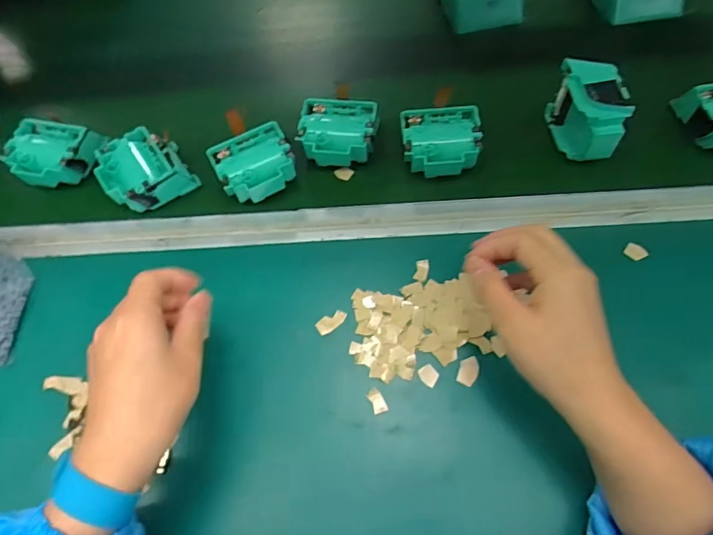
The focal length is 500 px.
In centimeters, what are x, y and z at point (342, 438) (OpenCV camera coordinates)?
(-1.2, 14.2, 41.5)

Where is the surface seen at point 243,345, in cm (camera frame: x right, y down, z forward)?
(-10.2, 7.1, 45.2)

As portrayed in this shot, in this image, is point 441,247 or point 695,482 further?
point 441,247

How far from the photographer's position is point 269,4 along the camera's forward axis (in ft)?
2.205

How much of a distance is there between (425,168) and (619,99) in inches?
6.84

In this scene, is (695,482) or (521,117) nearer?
(695,482)

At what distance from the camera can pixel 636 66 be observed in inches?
22.54

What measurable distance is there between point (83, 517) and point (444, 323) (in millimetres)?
287

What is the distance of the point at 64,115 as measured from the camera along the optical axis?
65.5 centimetres

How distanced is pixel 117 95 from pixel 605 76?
0.599 metres

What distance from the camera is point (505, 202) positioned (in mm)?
482

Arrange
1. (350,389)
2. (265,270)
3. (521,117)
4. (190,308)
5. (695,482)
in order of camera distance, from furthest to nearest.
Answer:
(521,117)
(265,270)
(350,389)
(190,308)
(695,482)

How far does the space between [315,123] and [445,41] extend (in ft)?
0.749

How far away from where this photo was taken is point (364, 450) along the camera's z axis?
0.408 m

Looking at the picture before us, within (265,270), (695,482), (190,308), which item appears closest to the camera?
(695,482)

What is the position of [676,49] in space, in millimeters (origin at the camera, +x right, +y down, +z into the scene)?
(356, -243, 558)

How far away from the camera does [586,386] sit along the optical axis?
30.7 centimetres

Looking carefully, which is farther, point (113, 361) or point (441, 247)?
point (441, 247)

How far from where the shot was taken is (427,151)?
475 mm

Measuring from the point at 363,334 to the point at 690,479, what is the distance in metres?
0.244

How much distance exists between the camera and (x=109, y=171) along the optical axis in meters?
0.497

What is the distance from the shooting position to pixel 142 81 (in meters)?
0.686

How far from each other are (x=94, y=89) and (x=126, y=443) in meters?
0.563
